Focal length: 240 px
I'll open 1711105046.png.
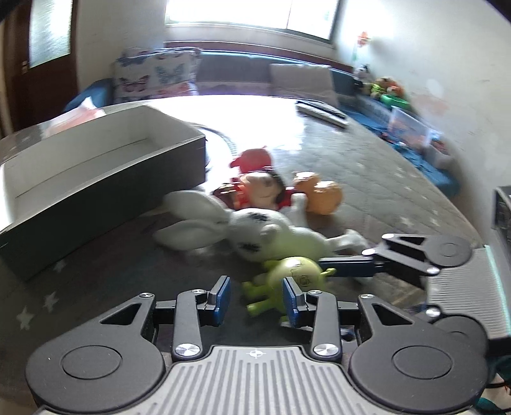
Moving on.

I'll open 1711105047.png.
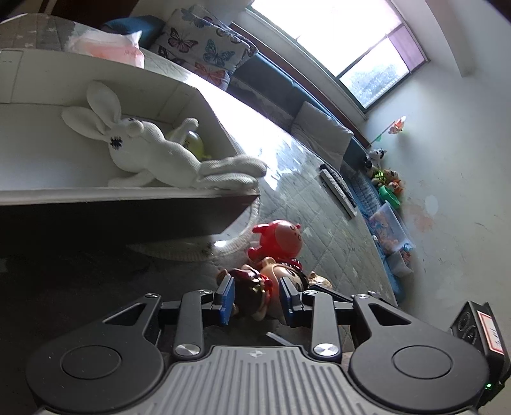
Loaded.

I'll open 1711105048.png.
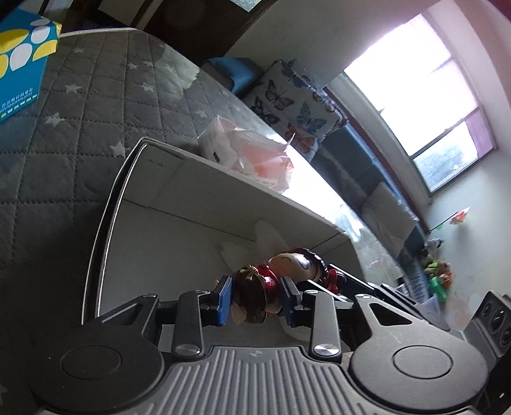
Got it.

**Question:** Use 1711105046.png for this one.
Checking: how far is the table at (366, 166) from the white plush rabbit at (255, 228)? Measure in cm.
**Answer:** About 36.0 cm

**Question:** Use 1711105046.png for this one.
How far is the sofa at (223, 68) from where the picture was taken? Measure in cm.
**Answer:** About 164.6 cm

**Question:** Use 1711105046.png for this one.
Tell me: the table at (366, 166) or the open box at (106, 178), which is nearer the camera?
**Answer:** The open box

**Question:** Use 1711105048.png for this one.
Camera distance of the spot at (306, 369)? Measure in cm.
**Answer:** About 5.4 cm

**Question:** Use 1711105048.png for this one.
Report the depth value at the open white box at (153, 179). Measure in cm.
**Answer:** About 17.1 cm

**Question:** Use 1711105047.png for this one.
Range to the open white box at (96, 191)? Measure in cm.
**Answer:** About 10.6 cm

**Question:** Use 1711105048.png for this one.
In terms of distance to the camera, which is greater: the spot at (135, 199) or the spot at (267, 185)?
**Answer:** The spot at (267, 185)

